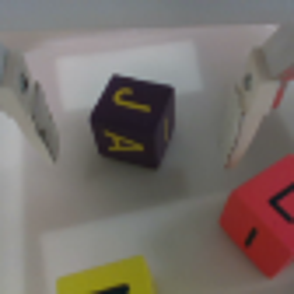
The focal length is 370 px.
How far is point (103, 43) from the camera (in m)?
0.26
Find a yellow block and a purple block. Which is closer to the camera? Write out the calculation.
Yellow block: pixel (110, 281), depth ≈ 14.4 cm
Purple block: pixel (138, 120), depth ≈ 17.7 cm
Compare the depths: 14.4 < 17.7
Answer: yellow block
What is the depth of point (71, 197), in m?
0.20
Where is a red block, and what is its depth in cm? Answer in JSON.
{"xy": [264, 211], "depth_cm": 15.4}
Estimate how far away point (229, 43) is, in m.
0.26
